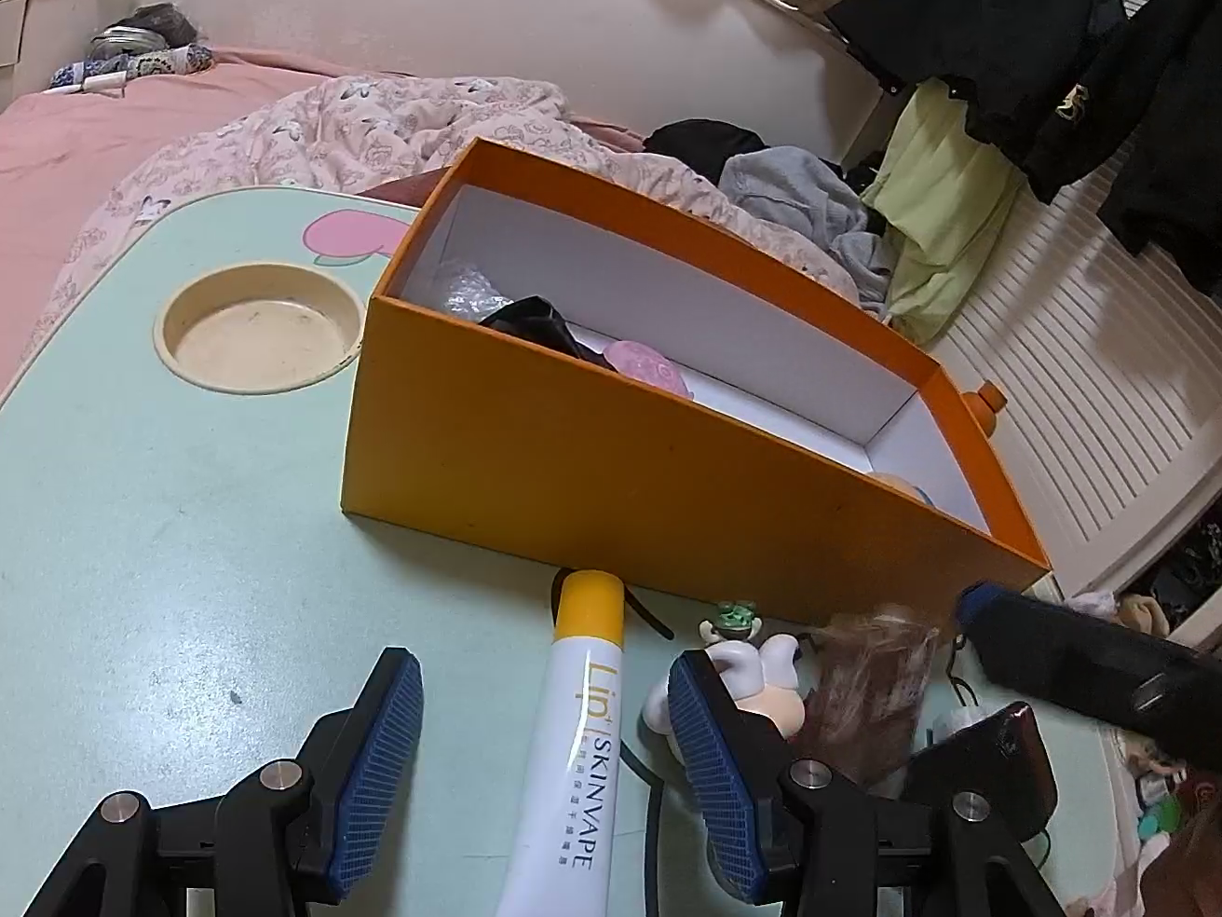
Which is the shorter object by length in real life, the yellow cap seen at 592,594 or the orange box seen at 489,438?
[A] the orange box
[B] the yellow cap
B
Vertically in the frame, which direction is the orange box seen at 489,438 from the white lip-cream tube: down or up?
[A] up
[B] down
A
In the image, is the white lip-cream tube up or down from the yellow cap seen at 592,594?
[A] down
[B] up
A
